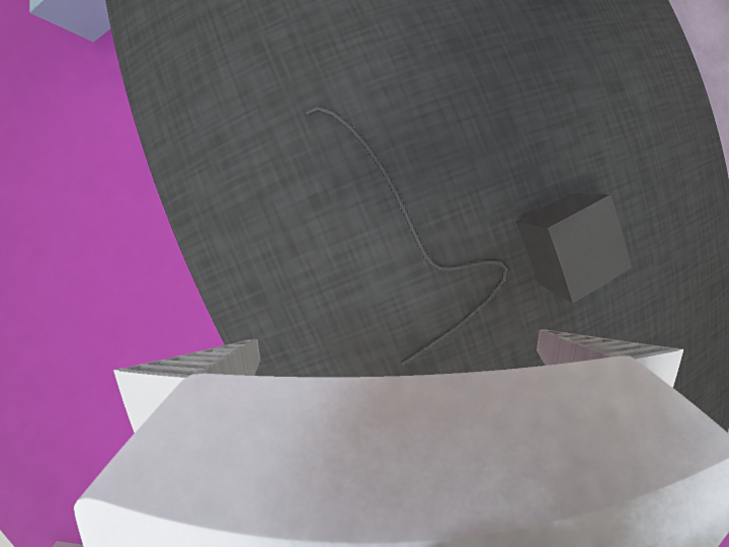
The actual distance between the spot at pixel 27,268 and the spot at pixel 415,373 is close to 1745 millimetres.
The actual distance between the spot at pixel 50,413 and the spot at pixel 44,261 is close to 817 millimetres.
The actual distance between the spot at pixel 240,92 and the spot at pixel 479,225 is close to 224 millimetres.
